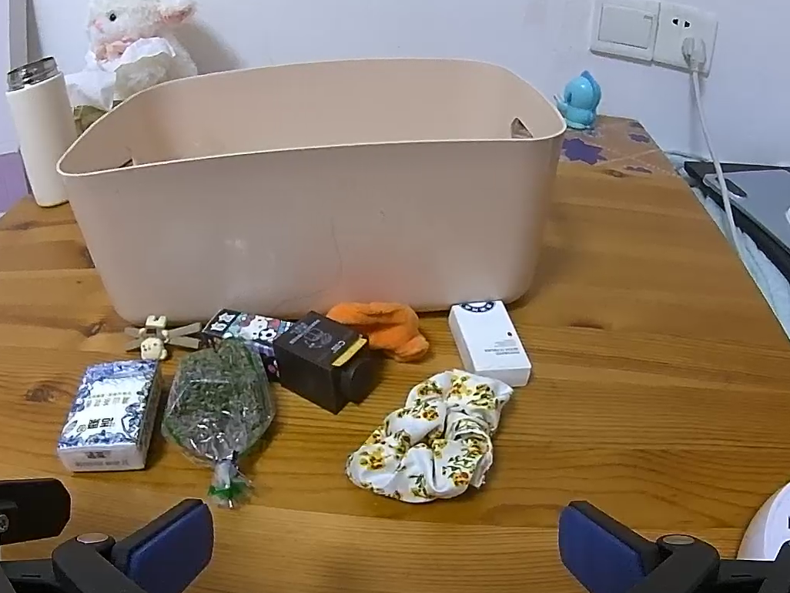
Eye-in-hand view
**If the gripper ignored the item closer to the image's top edge, which of the white power socket seen at (681, 22) or the orange plush seen at (390, 324) would it pick?**
the orange plush

**As a diptych made by cutting this image in two, which panel shows the white power socket seen at (681, 22), left or right?**
right

**If this photo were cropped to just its right half, would most of the white power socket seen at (681, 22) survive the crop?**
yes

